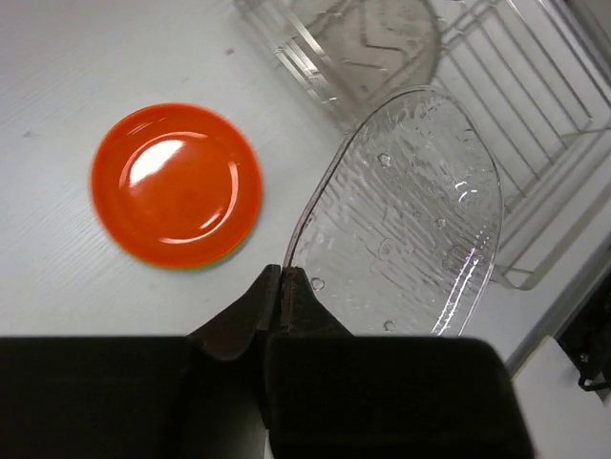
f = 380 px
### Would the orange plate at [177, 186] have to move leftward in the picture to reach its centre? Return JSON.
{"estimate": "no"}

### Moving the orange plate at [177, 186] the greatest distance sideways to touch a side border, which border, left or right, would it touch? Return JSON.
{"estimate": "right"}

